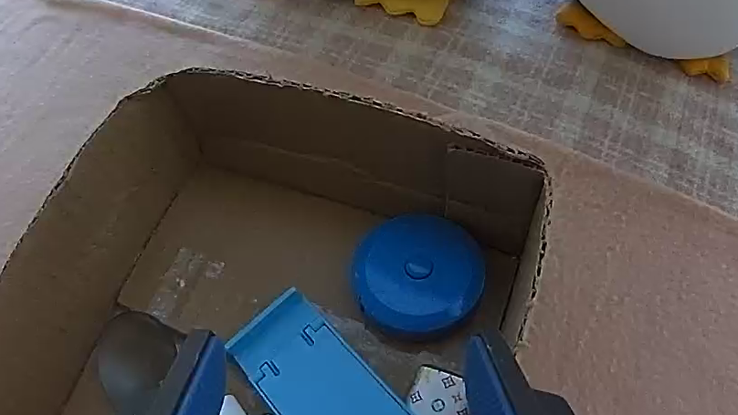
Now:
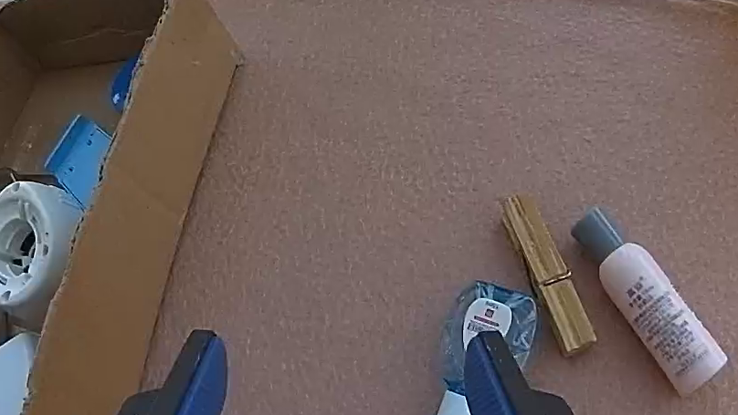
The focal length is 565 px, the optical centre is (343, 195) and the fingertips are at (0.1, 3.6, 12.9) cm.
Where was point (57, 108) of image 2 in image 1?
[231, 241]
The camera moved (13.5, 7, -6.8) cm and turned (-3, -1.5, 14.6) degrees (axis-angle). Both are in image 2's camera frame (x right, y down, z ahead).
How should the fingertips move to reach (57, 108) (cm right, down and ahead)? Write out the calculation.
Match in image 1: (231, 241)
Lens distortion: too large to triangulate
Depth ≈ 30.7 cm
Right of the camera ≈ -17.2 cm
Down from the camera ≈ -5.3 cm
From the fingertips = (right, down, depth) - fingertips = (-17.2, -5.3, 30.7) - (0.1, 3.6, 12.9) = (-17.3, -8.9, 17.8) cm
Is that point where the fingertips would close? no
